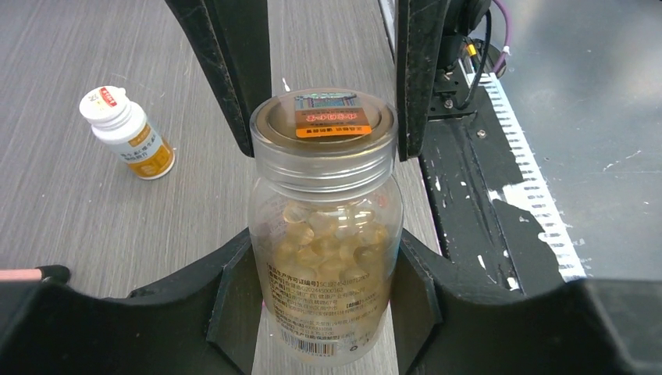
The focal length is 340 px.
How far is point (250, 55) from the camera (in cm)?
9.7
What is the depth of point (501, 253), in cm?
33.9
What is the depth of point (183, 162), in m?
0.401
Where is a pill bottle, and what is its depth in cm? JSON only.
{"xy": [325, 211], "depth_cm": 8.8}
